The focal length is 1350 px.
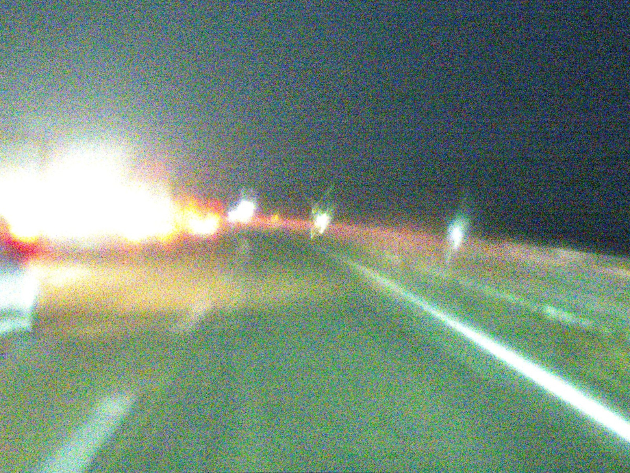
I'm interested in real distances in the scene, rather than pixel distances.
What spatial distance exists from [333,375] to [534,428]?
3543 mm

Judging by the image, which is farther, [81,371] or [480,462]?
[81,371]

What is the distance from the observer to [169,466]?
8149mm

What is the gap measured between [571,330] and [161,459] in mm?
7932

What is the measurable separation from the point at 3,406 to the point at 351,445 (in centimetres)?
322

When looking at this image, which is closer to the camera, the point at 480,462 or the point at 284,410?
the point at 480,462

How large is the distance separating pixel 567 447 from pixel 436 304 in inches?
531

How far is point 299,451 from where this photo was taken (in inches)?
338

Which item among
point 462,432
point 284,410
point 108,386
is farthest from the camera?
point 108,386

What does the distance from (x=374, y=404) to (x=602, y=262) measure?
17.7 feet

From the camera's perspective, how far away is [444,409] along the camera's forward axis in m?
10.5

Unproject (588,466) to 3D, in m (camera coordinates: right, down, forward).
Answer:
(1.68, 1.40, 8.30)

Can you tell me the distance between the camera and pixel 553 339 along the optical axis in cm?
1548

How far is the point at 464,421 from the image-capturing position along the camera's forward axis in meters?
9.94

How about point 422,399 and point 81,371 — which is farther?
point 81,371

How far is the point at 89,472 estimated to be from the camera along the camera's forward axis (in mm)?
7982

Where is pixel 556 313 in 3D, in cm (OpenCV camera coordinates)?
(315, 100, 1766)

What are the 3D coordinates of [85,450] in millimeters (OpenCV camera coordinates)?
(-1469, 1360, 8621)

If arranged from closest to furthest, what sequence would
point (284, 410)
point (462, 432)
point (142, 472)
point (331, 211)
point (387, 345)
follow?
1. point (142, 472)
2. point (462, 432)
3. point (284, 410)
4. point (387, 345)
5. point (331, 211)

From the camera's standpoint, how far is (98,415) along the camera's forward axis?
9940 millimetres

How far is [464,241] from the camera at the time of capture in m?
26.0

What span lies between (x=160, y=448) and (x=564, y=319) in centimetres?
1000

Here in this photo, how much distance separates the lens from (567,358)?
1447 centimetres
